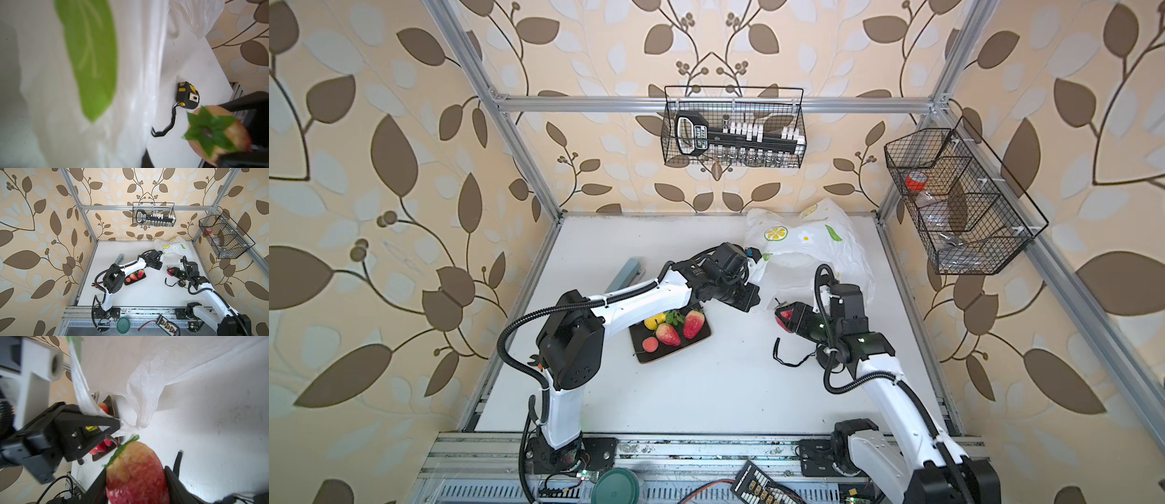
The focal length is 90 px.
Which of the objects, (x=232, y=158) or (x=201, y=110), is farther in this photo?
(x=201, y=110)

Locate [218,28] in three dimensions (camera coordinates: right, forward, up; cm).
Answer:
(34.0, 37.8, 20.9)

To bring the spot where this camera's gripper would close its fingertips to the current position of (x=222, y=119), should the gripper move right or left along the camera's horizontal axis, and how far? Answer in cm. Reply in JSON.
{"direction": "right", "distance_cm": 7.9}

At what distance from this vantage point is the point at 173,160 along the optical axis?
0.246m

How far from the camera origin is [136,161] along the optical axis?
0.199m

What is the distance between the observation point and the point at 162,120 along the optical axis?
24.6 cm

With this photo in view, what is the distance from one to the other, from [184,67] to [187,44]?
81 mm

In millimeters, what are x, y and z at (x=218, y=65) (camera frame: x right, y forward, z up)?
(339, 378, 68)

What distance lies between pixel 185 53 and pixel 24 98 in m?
0.399

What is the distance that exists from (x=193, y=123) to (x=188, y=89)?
18.1cm

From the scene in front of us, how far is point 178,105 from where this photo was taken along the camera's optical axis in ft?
0.852

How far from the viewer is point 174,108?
0.258 metres

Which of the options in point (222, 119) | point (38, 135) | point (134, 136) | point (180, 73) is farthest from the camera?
point (180, 73)

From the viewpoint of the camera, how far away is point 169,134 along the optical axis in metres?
0.250

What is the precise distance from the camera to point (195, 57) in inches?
12.89

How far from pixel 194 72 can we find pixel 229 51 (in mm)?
231

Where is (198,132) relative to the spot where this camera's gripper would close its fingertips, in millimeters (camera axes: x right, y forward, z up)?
(61, -6, 8)

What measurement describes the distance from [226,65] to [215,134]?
50.7 cm

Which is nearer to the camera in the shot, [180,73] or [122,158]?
[122,158]

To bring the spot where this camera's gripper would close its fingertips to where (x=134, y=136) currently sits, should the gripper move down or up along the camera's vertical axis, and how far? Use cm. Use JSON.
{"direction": "down", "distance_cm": 5.8}

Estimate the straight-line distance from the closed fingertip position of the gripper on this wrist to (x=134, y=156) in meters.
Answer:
0.142

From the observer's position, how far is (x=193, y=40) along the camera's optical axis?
0.335 m

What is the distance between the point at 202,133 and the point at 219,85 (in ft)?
1.276

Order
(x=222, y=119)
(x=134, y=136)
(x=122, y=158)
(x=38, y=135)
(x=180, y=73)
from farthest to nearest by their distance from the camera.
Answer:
1. (x=180, y=73)
2. (x=134, y=136)
3. (x=38, y=135)
4. (x=222, y=119)
5. (x=122, y=158)

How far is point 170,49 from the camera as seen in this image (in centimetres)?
28.4

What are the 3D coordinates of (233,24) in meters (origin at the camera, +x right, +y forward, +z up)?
(0.363, 0.344, 0.205)

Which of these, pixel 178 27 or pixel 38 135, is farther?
pixel 178 27
